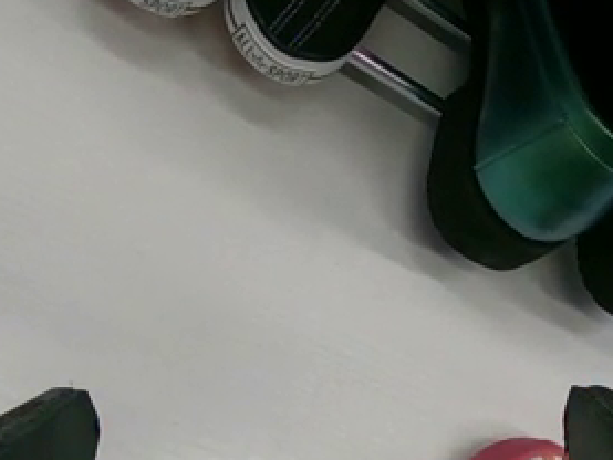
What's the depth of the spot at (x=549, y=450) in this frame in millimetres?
414 millimetres
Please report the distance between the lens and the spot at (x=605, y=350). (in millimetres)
499 millimetres
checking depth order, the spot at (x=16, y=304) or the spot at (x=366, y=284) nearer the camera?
the spot at (x=16, y=304)
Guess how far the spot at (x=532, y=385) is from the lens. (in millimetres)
465 millimetres
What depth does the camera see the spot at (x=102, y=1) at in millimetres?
420 millimetres
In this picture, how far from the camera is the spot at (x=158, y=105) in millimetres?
416 millimetres
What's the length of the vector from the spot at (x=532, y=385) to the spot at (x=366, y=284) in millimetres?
114 millimetres
